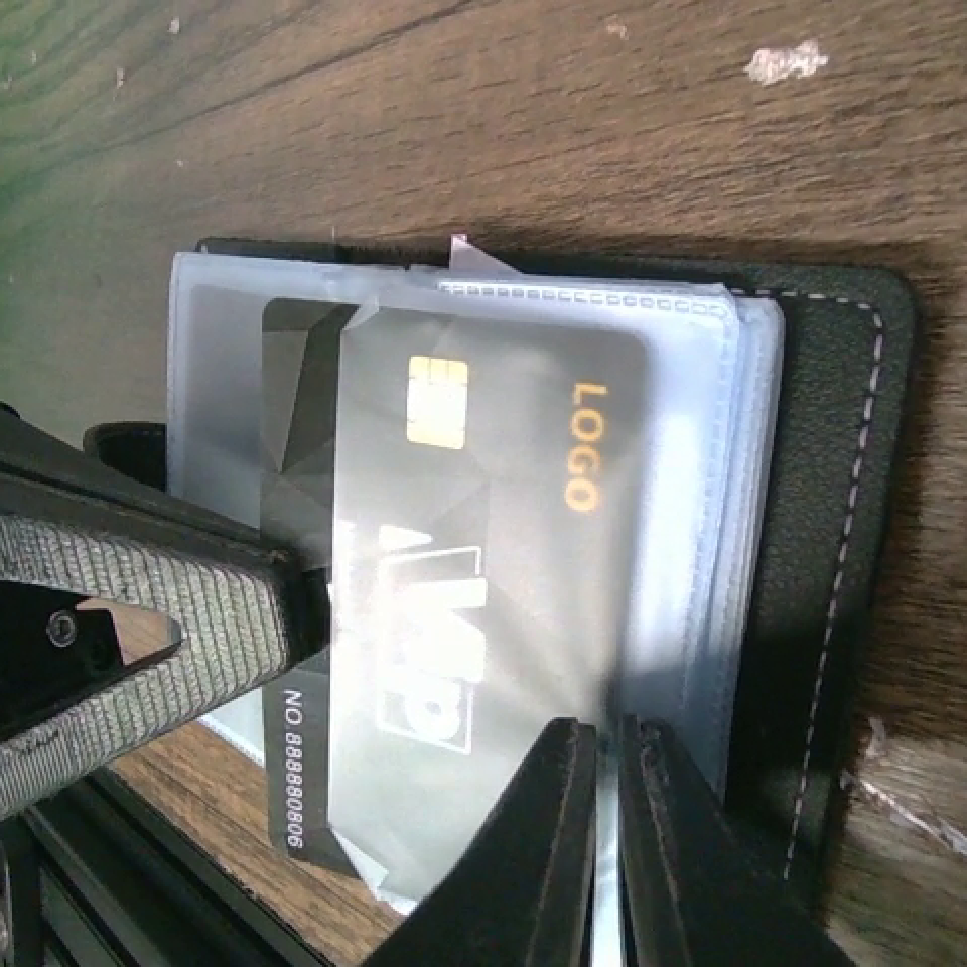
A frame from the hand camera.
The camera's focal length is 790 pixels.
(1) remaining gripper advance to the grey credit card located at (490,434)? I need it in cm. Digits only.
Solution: 2
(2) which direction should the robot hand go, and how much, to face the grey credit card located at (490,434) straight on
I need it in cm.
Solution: left by 1 and up by 4
